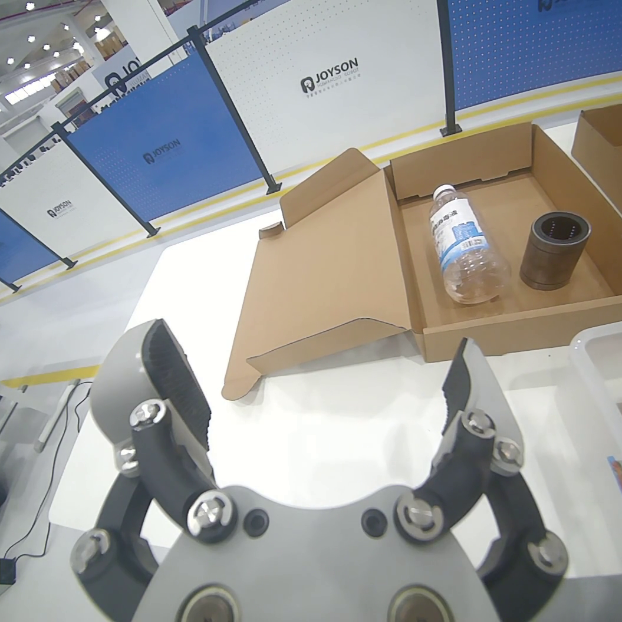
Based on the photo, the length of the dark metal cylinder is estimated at 3.3 inches.
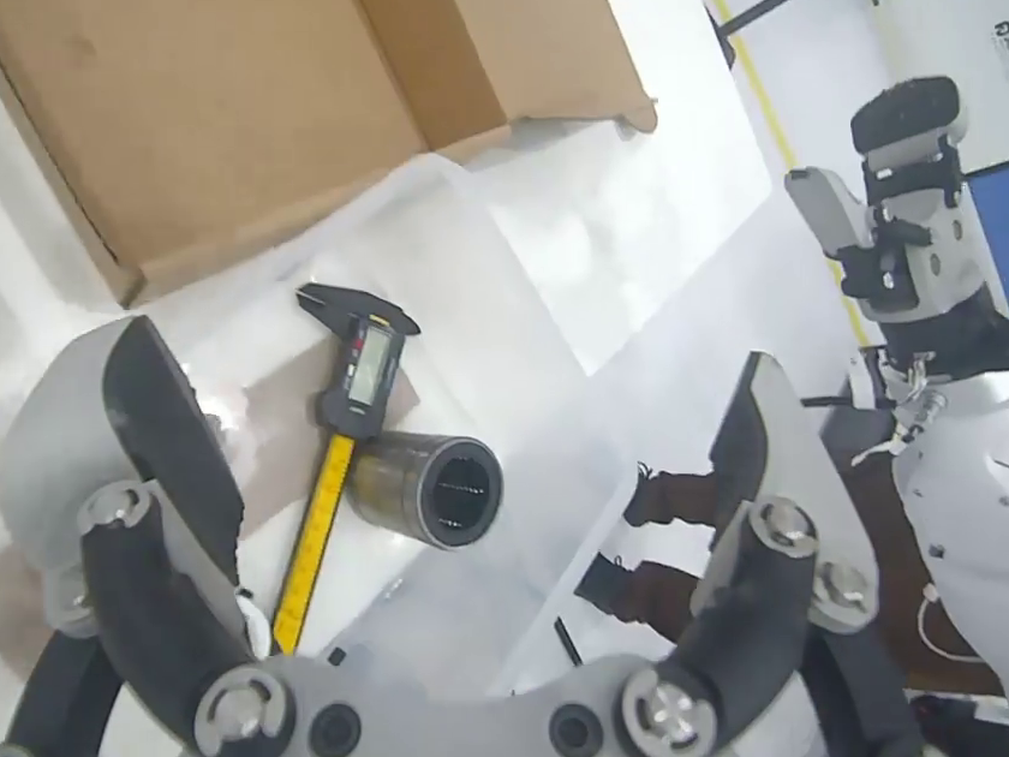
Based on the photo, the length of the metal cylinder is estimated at 2.9 inches.
